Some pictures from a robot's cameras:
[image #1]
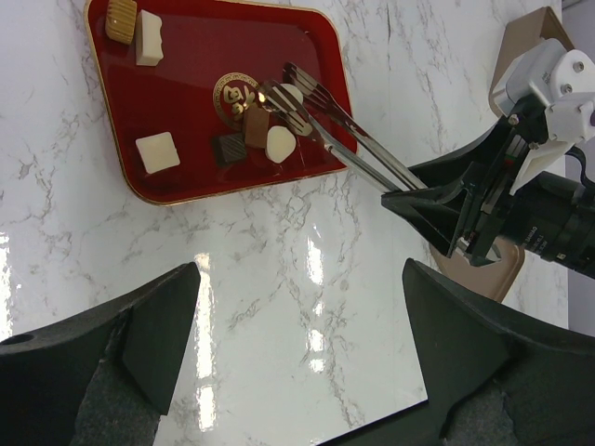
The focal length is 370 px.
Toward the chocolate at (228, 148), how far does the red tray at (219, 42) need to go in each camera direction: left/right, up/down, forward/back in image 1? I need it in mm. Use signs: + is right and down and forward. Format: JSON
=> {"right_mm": 11, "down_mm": 101, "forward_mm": -13}
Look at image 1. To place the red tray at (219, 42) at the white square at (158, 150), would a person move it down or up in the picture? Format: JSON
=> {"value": "down"}
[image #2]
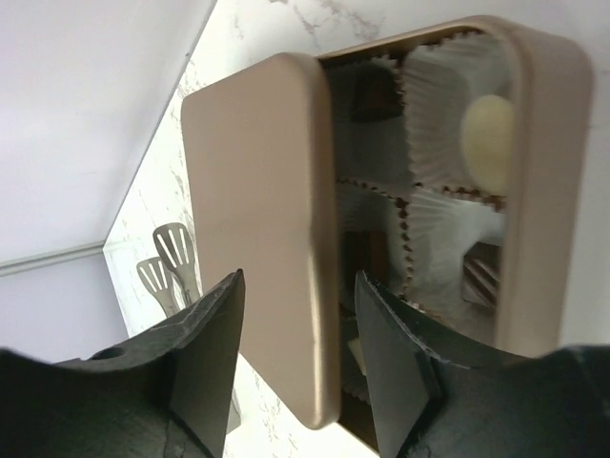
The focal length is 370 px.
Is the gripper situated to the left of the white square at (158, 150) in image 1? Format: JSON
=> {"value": false}
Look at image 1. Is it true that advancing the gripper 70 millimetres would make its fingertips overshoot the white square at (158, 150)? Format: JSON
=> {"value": false}
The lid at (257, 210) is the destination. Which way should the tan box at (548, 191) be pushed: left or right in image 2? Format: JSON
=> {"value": "left"}
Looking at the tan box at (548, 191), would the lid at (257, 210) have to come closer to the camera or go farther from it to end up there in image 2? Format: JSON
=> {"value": "closer"}
